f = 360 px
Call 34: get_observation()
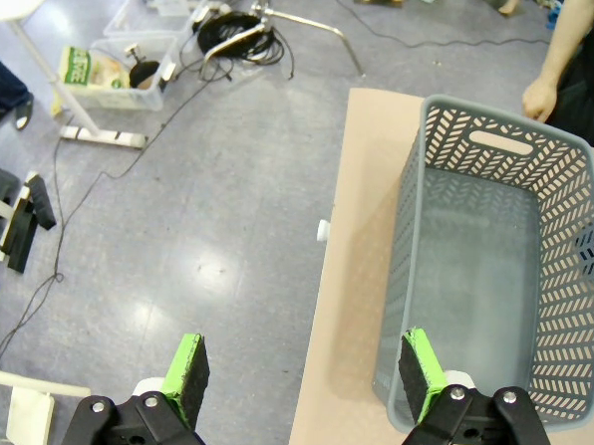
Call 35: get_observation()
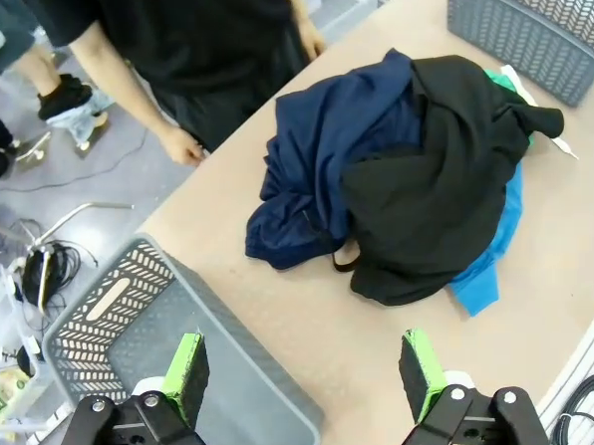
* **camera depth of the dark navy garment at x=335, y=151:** 379 millimetres
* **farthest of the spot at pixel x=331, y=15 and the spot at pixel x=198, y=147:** The spot at pixel x=331, y=15
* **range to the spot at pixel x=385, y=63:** 430 millimetres
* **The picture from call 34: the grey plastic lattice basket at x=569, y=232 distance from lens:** 335 millimetres
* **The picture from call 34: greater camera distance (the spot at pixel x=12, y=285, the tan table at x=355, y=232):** The spot at pixel x=12, y=285
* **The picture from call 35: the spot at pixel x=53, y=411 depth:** 1381 millimetres
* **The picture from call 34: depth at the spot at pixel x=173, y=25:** 1774 millimetres
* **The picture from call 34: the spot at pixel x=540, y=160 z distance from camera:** 361 millimetres
